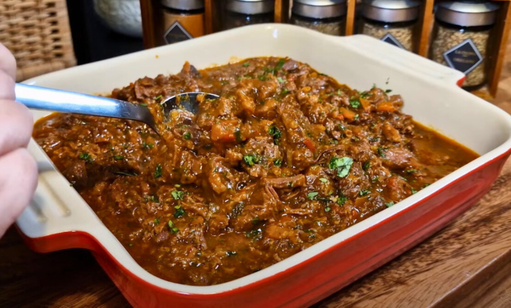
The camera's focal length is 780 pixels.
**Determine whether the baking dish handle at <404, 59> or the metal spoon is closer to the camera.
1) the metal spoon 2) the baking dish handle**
1

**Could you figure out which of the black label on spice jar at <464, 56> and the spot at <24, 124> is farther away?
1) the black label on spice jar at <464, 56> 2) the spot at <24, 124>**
1

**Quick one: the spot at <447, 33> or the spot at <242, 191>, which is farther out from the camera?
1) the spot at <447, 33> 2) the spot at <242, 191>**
1

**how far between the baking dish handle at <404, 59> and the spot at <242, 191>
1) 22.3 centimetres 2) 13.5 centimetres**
1

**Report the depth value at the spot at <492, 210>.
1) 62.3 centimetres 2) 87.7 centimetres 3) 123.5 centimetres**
1

